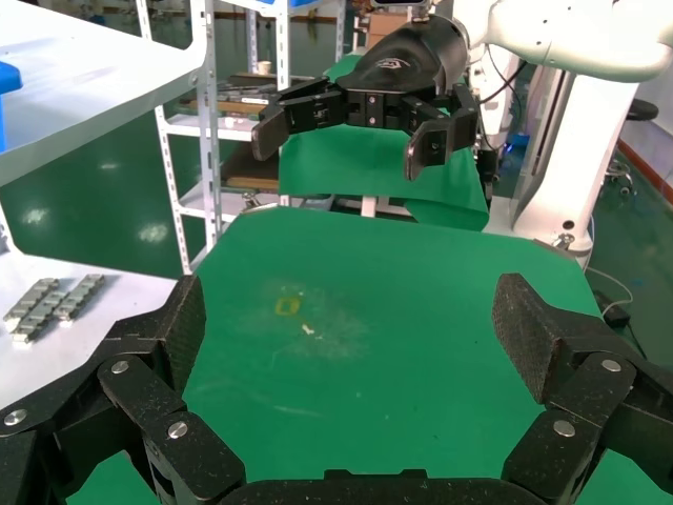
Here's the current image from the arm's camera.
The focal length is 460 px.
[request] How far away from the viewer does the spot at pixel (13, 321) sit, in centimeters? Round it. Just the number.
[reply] 74
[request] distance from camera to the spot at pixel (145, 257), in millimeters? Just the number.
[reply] 2302
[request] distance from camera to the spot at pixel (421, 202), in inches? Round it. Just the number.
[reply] 58
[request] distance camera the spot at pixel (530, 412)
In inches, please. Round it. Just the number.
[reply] 21
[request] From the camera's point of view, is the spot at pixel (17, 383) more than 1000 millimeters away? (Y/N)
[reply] N
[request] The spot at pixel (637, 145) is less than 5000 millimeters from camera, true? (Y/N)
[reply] Y
